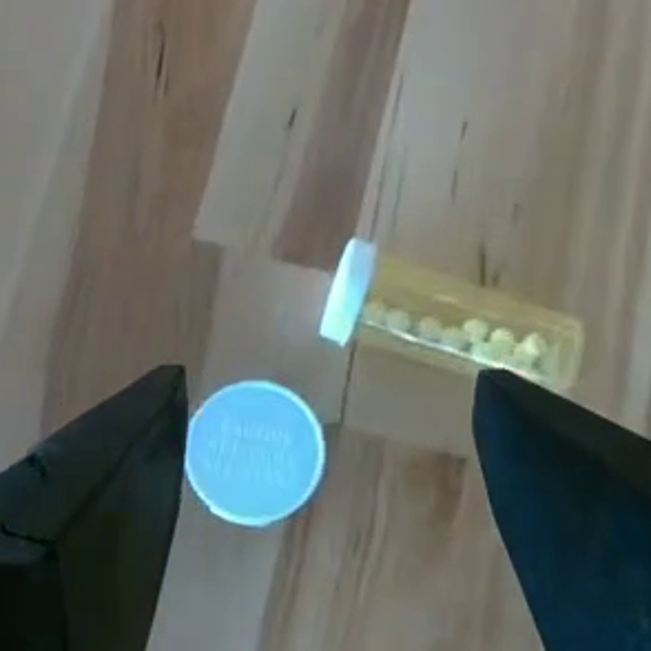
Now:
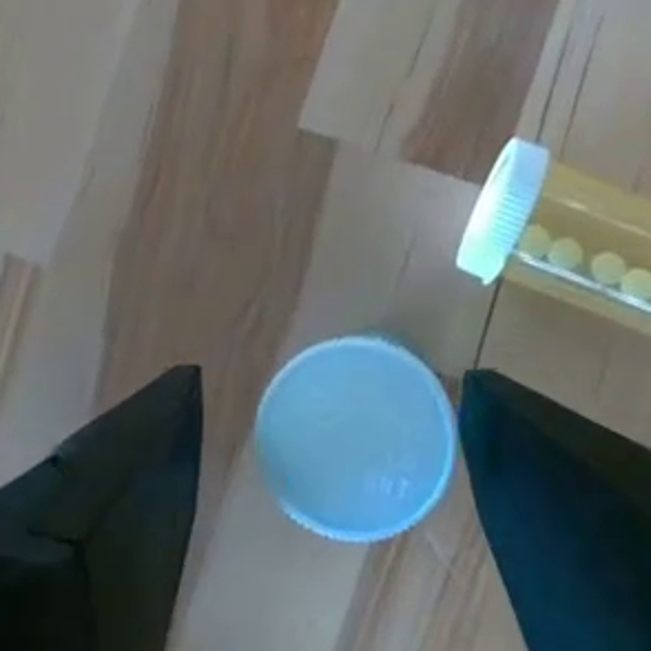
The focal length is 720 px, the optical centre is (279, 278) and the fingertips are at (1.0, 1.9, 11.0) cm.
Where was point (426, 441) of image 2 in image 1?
[307, 452]
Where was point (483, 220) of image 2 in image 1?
[337, 299]
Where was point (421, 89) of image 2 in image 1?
[284, 206]
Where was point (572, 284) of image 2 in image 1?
[407, 342]
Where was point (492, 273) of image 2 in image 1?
[347, 338]
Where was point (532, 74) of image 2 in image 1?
[363, 191]
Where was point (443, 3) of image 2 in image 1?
[295, 142]
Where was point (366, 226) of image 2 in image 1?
[250, 311]
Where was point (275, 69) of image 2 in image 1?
[171, 196]
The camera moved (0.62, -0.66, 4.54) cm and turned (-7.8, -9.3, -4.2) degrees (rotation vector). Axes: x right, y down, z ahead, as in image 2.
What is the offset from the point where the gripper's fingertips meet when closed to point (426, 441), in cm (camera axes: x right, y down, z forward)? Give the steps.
In image 1: (307, 452)
Lens distortion: small
Corrected for the turn = (307, 452) rotated by (7.8, 9.3, 4.2) degrees = (415, 359)
Disparity in y = 359 - 441 = -82 px
Pixels from centre = 359 - 278 = 81 px
Depth = (focal length * move down - pixels from centre * move ahead) / disparity = (720 * (-0.66) - 81 * 4.54) / (-82) = (-475.2 - 367.74) / (-82) = -842.94 / (-82) = 10.3 cm
Right of the camera = (x - centre x) * depth / focal length = (426 - 279) * 10.3 / 720 = 2.1 cm
Down from the camera = (y - centre y) * depth / focal length = (441 - 278) * 10.3 / 720 = 2.3 cm
From the fingertips = (right, down, depth) - fingertips = (2.1, 2.3, 10.3) - (1.0, 1.9, 11.0) = (1.1, 0.4, -0.7) cm
Between the fingers? yes
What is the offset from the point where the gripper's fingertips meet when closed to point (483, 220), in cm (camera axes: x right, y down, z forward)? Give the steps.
In image 1: (337, 299)
Lens distortion: small, but the parallax is too slight for a reliable depth
Depth by eye ≈ 14.9 cm
Right of the camera = (x - centre x) * depth / focal length = (483 - 279) * 14.9 / 720 = 4.2 cm
Down from the camera = (y - centre y) * depth / focal length = (220 - 278) * 14.9 / 720 = -1.2 cm
From the fingertips = (right, down, depth) - fingertips = (4.2, -1.2, 14.9) - (1.0, 1.9, 11.0) = (3.2, -3.1, 3.9) cm
Between the fingers? no
